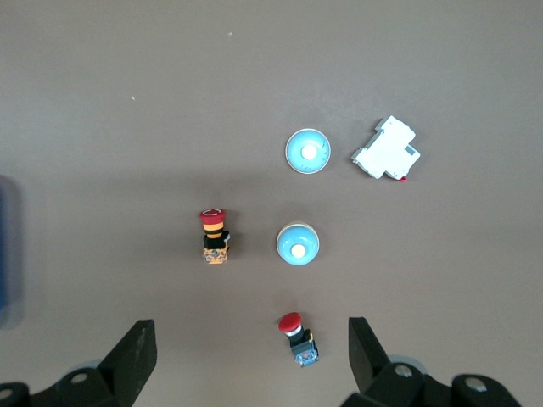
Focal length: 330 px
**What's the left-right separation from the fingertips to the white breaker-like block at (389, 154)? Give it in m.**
Right by 0.169 meters.

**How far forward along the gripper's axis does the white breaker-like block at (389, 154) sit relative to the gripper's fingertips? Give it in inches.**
11.3 inches.

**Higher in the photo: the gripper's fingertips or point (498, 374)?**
The gripper's fingertips.

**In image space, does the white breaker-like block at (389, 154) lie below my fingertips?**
No.

